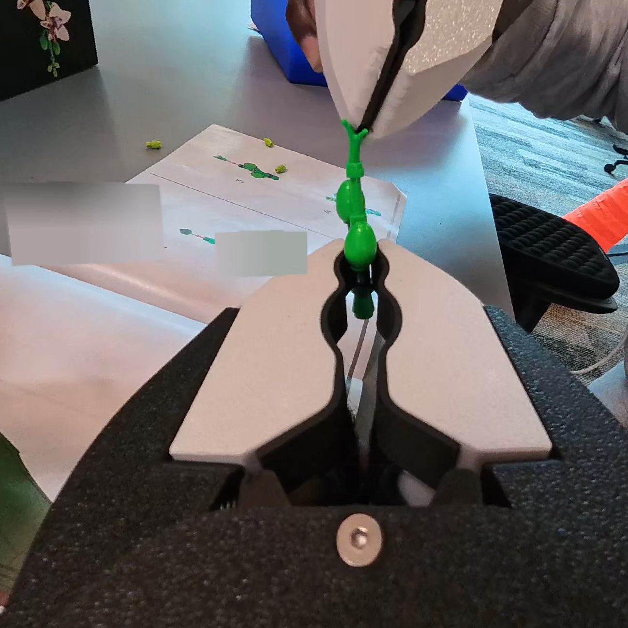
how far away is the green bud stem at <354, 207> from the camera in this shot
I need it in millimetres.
113 millimetres
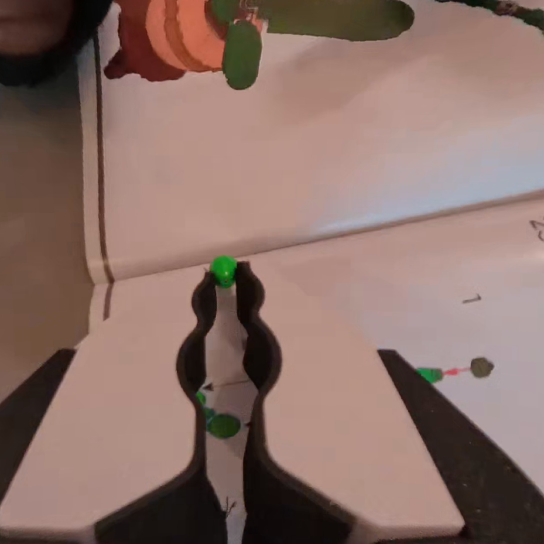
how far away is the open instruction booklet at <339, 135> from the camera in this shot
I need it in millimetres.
171 millimetres
